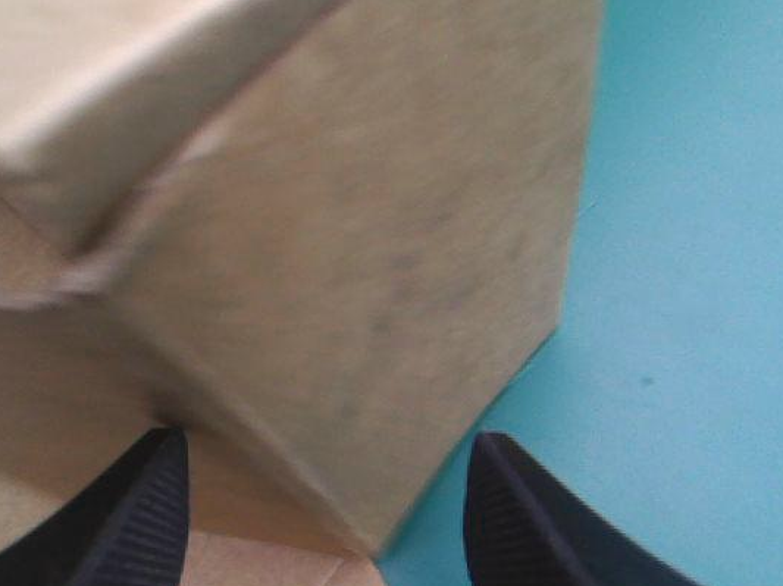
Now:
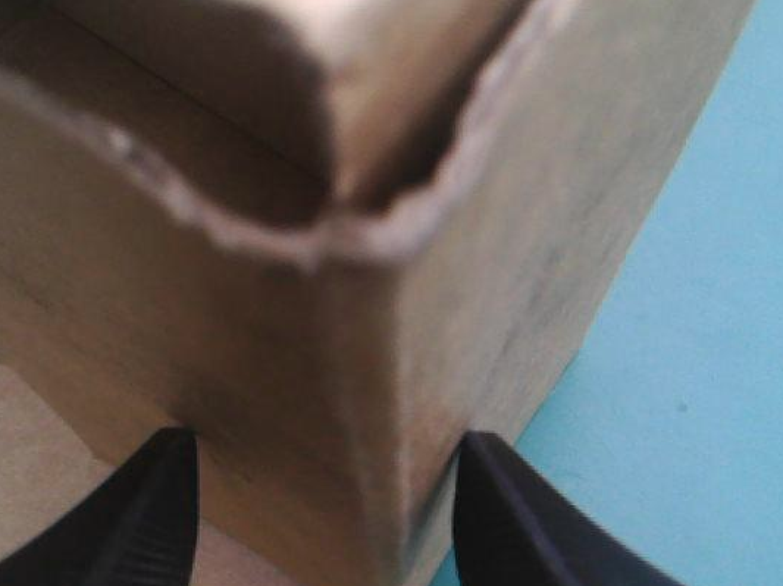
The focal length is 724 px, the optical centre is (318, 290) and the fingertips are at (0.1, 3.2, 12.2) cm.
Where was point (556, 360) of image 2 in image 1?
[511, 335]
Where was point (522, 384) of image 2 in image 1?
[451, 355]
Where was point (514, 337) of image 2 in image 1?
[391, 320]
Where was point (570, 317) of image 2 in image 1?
[500, 302]
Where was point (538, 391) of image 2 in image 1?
[494, 360]
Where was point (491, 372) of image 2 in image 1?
[370, 347]
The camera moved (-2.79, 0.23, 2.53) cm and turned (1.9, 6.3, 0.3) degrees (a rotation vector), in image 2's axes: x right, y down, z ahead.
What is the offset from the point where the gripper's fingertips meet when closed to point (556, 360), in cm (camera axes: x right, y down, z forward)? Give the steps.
In image 1: (511, 335)
Lens distortion: small
Corrected for the turn = (511, 335) rotated by (-1.9, -6.3, -0.3) degrees = (428, 357)
Shift in x = 428 − 556 = -128 px
Pixels from centre = 428 − 318 = 110 px
Depth = (focal length × move right − pixels from centre × move ahead) ÷ shift = (724 × (-2.79) − 110 × 2.53) ÷ (-128) = (-2019.96 − 278.3) ÷ (-128) = -2298.26 ÷ (-128) = 18.0 cm
Right of the camera = (x − centre x) × depth ÷ focal length = (556 − 318) × 18.0 ÷ 724 = 5.9 cm
Down from the camera = (y − centre y) × depth ÷ focal length = (360 − 290) × 18.0 ÷ 724 = 1.7 cm
Offset = (right, down, depth) − fingertips = (5.9, 1.7, 18.0) − (0.1, 3.2, 12.2) = (5.8, -1.5, 5.8) cm
Would closing now pinch that exact spot? no
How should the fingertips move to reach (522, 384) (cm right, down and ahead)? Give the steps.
In image 1: (451, 355)
Lens distortion: small
Corrected for the turn = (451, 355) rotated by (-1.9, -6.3, -0.3) degrees = (371, 378)
Shift in x = 371 − 522 = -151 px
Pixels from centre = 371 − 318 = 53 px
Depth = (focal length × move right − pixels from centre × move ahead) ÷ shift = (724 × (-2.79) − 53 × 2.53) ÷ (-151) = (-2019.96 − 134.09) ÷ (-151) = -2154.05 ÷ (-151) = 14.3 cm
Right of the camera = (x − centre x) × depth ÷ focal length = (522 − 318) × 14.3 ÷ 724 = 4.0 cm
Down from the camera = (y − centre y) × depth ÷ focal length = (384 − 290) × 14.3 ÷ 724 = 1.9 cm
Offset = (right, down, depth) − fingertips = (4.0, 1.9, 14.3) − (0.1, 3.2, 12.2) = (3.9, -1.3, 2.1) cm
Would closing now pinch that exact spot? no
